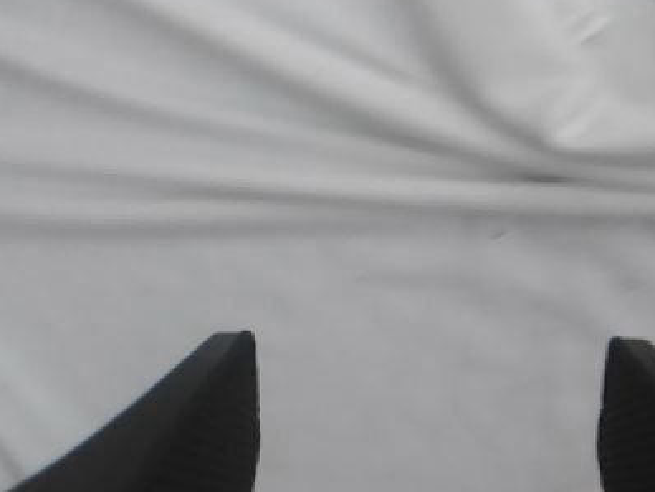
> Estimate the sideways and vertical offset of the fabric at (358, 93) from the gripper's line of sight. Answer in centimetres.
2.3 cm left / 0.3 cm up
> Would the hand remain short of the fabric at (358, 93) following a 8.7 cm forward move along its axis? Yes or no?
yes
